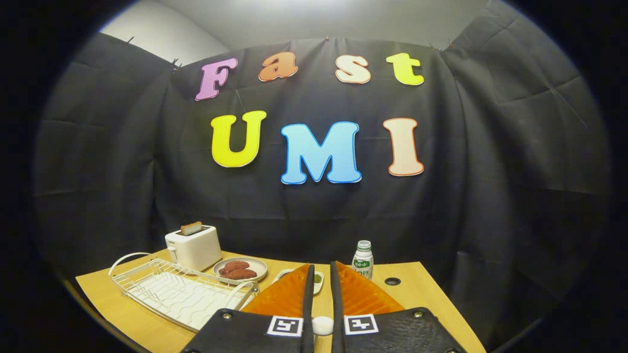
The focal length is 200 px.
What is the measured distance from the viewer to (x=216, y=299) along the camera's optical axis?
39.5 cm

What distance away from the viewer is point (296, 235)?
841 mm

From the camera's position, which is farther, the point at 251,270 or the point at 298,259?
the point at 298,259

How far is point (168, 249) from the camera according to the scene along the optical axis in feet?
1.615

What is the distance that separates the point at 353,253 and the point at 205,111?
3.619 feet

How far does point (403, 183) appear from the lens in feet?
2.596

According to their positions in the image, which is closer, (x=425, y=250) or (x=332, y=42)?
(x=425, y=250)

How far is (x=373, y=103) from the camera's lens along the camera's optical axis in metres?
0.832

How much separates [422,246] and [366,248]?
18.43 inches

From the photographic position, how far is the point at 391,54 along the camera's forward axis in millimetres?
833

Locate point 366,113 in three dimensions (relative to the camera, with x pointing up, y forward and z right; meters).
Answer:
(0.327, 0.834, 0.230)

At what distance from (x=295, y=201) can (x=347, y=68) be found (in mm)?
784

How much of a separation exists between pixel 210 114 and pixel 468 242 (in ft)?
4.662

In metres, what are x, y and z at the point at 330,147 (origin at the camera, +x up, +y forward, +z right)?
(0.146, 0.844, 0.072)

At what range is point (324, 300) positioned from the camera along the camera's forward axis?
443 millimetres

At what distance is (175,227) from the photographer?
0.877 m

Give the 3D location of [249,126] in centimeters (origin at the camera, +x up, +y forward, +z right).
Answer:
(27.4, 88.4, -30.9)

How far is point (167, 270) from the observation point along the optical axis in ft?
1.618

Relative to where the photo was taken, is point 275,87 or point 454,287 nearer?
point 454,287

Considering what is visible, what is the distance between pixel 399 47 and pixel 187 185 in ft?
4.784

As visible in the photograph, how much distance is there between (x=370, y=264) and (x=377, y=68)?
999 mm
